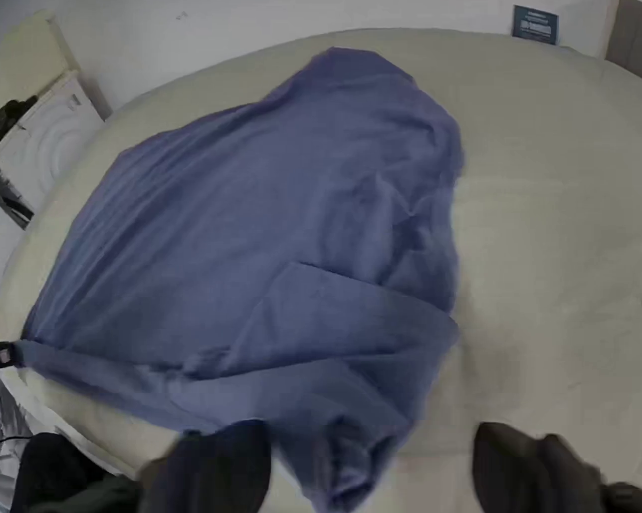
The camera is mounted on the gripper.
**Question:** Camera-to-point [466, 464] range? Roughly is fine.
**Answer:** ~12 centimetres.

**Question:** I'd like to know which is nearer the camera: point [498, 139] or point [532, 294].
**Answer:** Point [532, 294].

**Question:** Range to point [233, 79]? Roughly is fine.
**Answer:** ~63 centimetres.

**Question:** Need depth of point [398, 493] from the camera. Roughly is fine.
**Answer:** ~13 centimetres.

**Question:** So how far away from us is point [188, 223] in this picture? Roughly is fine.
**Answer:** ~30 centimetres.

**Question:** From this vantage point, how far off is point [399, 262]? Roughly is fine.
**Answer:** ~21 centimetres.

